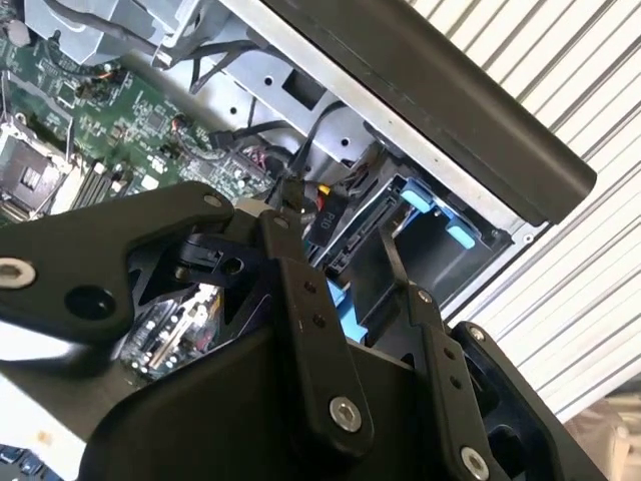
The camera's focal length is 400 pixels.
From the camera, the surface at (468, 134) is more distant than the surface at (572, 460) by 0.093 m.
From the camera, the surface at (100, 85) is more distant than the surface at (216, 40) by 0.104 m.
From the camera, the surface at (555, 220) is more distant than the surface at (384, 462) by 0.120 m.
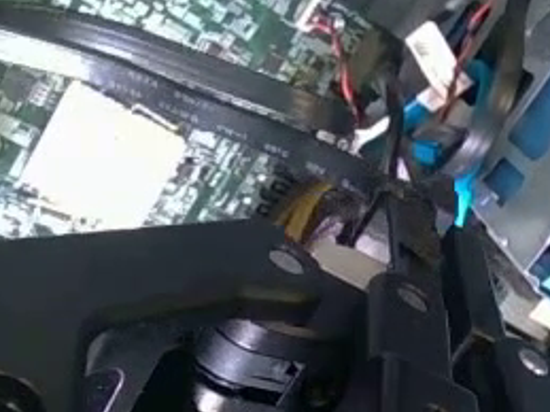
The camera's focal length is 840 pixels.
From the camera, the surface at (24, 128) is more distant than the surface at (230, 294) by 0.206 m.
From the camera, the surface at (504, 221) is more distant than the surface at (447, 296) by 0.084 m.
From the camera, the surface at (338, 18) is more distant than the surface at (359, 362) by 0.206 m.
